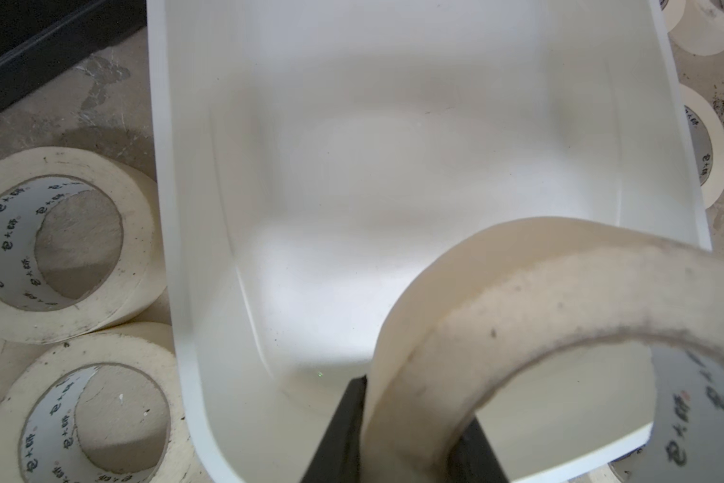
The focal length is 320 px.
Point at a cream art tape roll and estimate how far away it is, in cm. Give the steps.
Pixel: (707, 133)
Endpoints: (699, 94), (720, 195)
Span in the image = sqrt((720 - 699)**2 + (195 - 94)**2) = 103 px
Physical span ~ 9.0 cm
Depth = focal length * physical span / span in the image = 320 * 9.0 / 103 = 28.0 cm
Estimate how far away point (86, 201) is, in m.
0.239
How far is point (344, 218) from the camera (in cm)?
26.5
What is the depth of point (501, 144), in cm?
29.6
